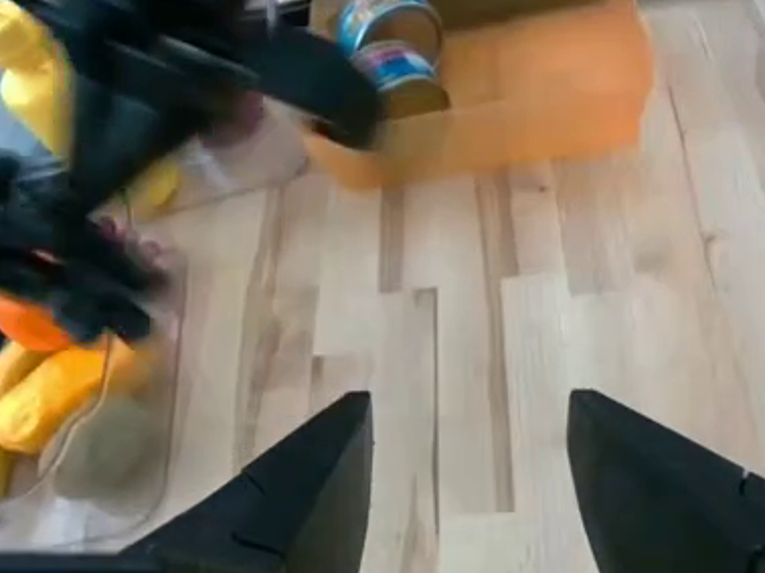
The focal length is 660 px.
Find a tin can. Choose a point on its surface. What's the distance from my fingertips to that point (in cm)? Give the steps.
Where the fingertips would meet: at (475, 414), depth ≈ 11.0 cm
Tin can: at (389, 13), depth ≈ 50.7 cm
Ahead = object depth - fingertip depth = 50.7 - 11.0 = 39.7 cm
Right of the fingertips ≈ -2.9 cm
Down from the fingertips ≈ -24.2 cm
Distance = √(ahead² + right² + down²) = √(39.7² + (-2.9)² + (-24.2)²) = 46.6 cm
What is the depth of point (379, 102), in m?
0.253
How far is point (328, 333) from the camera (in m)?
0.456
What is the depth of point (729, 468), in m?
0.077
